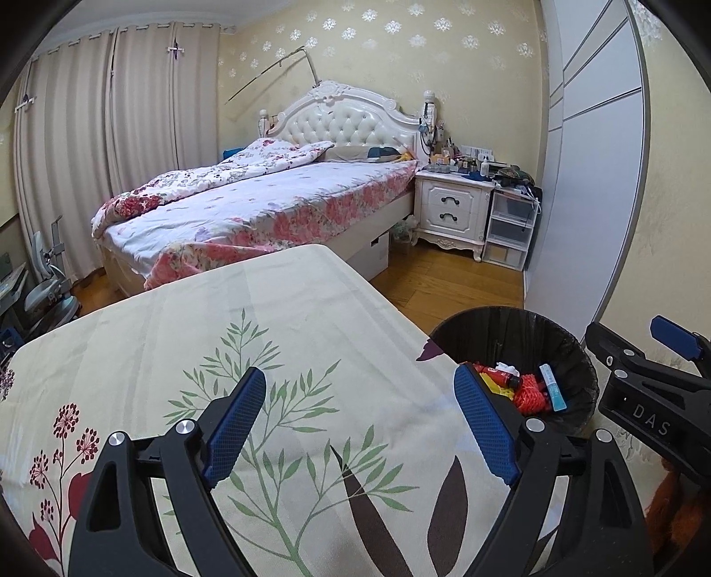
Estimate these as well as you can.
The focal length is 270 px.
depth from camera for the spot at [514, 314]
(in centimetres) 41.1cm
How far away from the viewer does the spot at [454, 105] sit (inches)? 63.5in
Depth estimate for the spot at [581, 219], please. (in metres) 0.607m
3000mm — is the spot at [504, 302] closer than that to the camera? Yes
